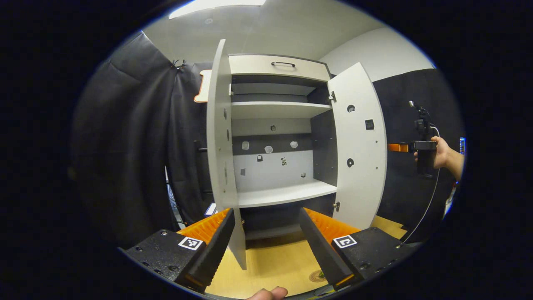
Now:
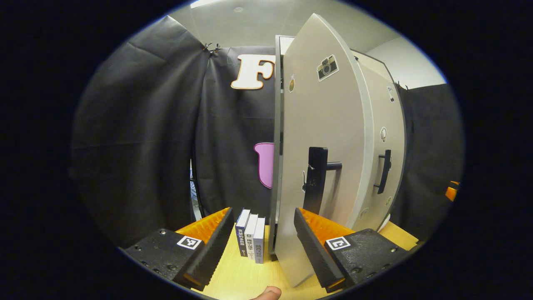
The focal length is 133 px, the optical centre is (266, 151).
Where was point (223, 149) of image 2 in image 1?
[191, 154]
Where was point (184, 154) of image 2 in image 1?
[160, 161]
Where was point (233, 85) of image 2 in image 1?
[196, 99]
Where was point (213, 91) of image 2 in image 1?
[180, 105]
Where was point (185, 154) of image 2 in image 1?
[160, 161]
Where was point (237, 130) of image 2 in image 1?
[200, 138]
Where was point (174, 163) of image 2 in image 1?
[153, 169]
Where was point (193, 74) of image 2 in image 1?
[163, 91]
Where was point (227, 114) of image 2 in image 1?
[191, 124]
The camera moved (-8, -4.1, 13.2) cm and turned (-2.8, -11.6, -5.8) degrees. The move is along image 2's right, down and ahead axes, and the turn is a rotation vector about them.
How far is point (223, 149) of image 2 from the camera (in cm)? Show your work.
In image 1: (191, 154)
Lens distortion: too large to triangulate
Estimated depth ≈ 69.7 cm
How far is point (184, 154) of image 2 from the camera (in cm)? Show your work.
In image 1: (160, 161)
Lens distortion: too large to triangulate
Estimated depth ≈ 56.0 cm
